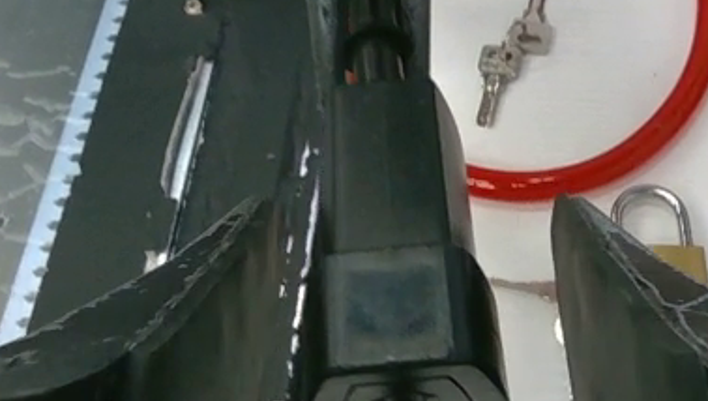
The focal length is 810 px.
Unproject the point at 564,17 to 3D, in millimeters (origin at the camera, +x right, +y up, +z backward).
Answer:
(97, 84, -360)

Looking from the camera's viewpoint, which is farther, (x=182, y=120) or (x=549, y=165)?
(x=182, y=120)

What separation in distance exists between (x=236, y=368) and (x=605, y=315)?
0.161 feet

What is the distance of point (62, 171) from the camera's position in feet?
1.237

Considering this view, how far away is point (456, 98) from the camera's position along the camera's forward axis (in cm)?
35.4

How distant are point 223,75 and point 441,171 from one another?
28.3 cm

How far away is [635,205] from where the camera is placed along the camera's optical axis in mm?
317

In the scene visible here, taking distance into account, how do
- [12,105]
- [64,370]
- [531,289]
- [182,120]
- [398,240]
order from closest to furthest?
[64,370] < [398,240] < [531,289] < [182,120] < [12,105]

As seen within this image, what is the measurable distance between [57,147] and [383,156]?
0.302m

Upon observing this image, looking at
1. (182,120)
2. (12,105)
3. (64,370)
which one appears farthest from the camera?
(12,105)

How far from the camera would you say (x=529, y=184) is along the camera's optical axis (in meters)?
0.323

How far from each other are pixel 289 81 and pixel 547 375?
173 millimetres

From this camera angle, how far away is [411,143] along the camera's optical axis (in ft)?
0.381

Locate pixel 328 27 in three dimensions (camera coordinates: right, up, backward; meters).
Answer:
(-0.005, 0.033, -0.154)

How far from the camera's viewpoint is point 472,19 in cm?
37.0

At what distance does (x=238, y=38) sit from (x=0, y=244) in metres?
0.138

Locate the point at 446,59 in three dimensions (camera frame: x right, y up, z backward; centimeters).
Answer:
(4.3, 6.5, -36.4)

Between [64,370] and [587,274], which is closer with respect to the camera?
[64,370]

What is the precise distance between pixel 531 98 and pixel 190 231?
6.17 inches

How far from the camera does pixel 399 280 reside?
10.4 centimetres

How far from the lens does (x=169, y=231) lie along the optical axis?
0.353 metres

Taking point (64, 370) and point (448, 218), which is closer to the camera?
point (64, 370)

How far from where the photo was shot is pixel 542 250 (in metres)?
0.319
